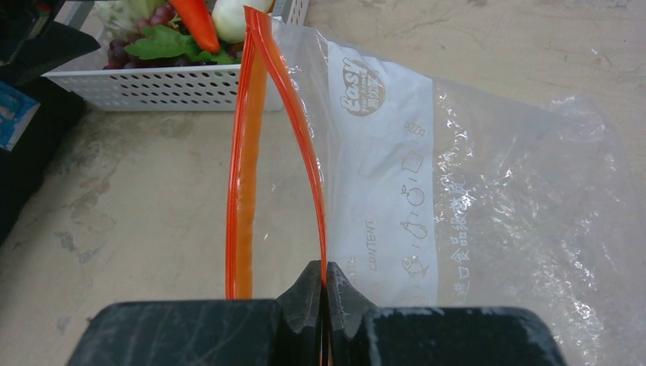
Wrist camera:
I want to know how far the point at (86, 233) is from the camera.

0.378 m

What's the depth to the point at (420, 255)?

0.266 m

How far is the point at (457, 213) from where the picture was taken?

0.282 m

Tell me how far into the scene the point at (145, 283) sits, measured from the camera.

0.336 m

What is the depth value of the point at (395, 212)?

0.279 m

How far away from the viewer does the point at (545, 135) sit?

0.300 m

